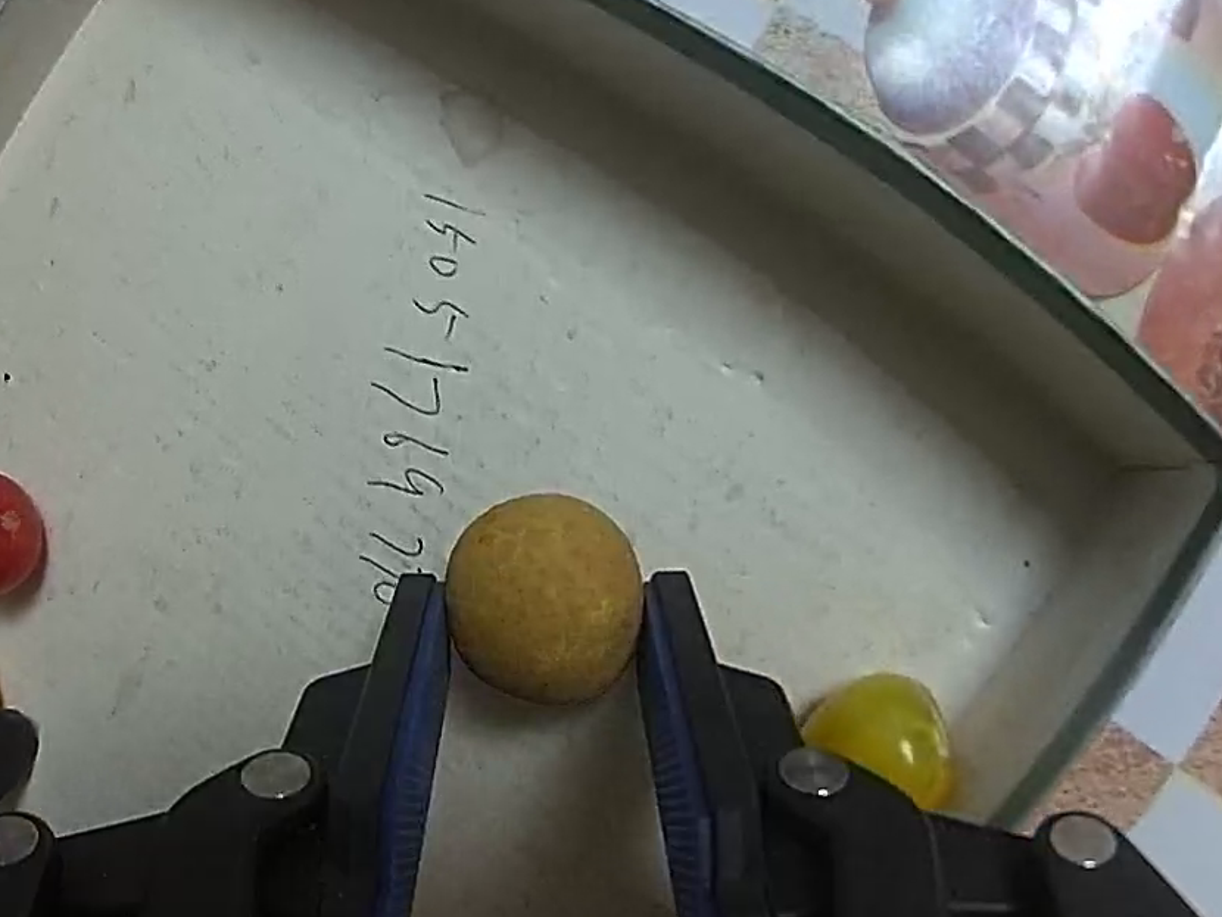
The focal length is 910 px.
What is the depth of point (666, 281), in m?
0.13
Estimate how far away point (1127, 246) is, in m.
0.12
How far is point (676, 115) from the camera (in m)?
0.12
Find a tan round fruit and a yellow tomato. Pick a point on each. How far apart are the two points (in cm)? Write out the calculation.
Tan round fruit: at (544, 596), depth ≈ 10.9 cm
Yellow tomato: at (882, 736), depth ≈ 10.7 cm
Offset in the image plane ≈ 4.9 cm
Depth offset = 10.9 − 10.7 = 0.2 cm
Total distance = √(offset in the image plane² + depth offset²) = √(4.9² + 0.2²) = 4.9 cm
